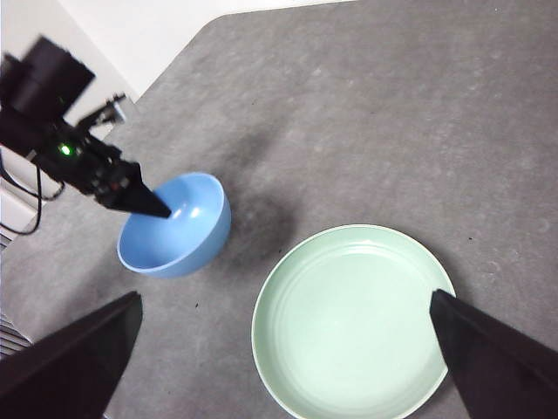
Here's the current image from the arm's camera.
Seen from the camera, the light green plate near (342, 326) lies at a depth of 386 millimetres.
